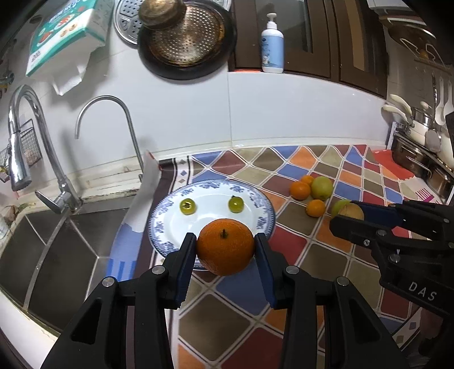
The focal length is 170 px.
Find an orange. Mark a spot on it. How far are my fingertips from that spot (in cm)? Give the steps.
Where the fingertips would meet: at (224, 238), depth ≈ 13.1 cm
Orange: at (225, 247), depth ≈ 10.1 cm
Forward = object depth − fingertip depth = 10.1 − 13.1 = -3.0 cm
Right of the fingertips ≈ 0.1 cm
Down from the fingertips ≈ -0.2 cm
Total distance = √(forward² + right² + down²) = √((-3.0)² + 0.1² + (-0.2)²) = 3.0 cm
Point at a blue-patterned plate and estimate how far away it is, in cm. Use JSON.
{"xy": [266, 211], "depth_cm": 29.4}
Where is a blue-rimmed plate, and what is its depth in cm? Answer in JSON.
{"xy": [165, 224], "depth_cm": 29.0}
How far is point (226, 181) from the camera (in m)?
0.38
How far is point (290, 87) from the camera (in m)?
0.38
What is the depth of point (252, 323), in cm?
15.8
